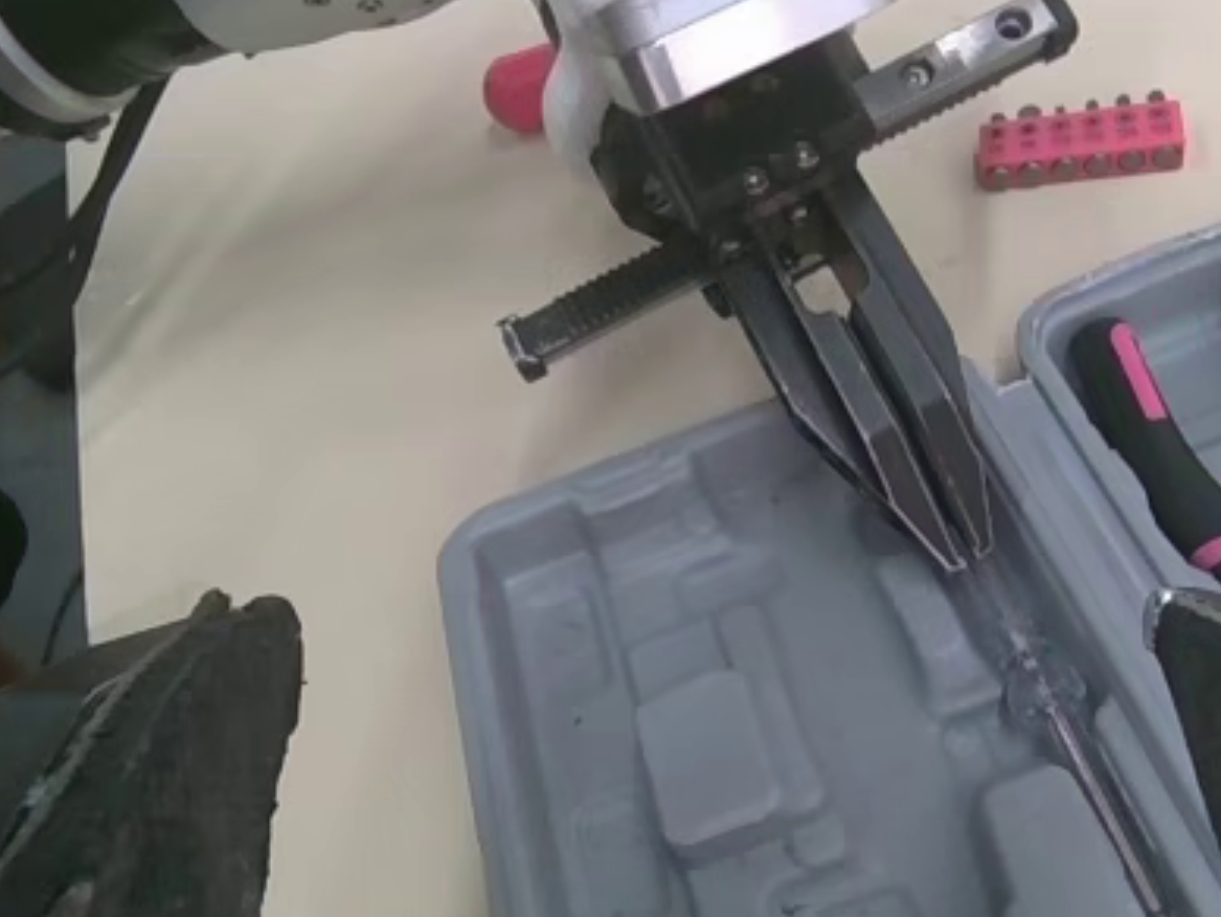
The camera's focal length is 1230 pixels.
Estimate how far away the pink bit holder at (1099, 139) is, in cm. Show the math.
True size ≈ 4.9 cm
Edges: (975, 154), (1187, 129)
Size in pixels = √((1187 − 975)² + (154 − 129)²) = 213 px
Depth = focal length × true size / size in pixels = 1230 × 4.9 / 213 = 28.3 cm
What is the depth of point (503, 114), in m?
0.379
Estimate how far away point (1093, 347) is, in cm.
24.2
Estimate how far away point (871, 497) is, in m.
0.233
